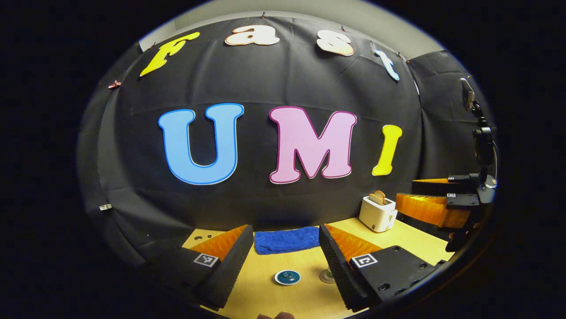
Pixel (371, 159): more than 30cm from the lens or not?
yep
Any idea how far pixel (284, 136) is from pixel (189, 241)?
roughly 71.9cm
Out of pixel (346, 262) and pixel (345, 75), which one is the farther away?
pixel (345, 75)
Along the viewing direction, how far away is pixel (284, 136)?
roughly 47.9cm
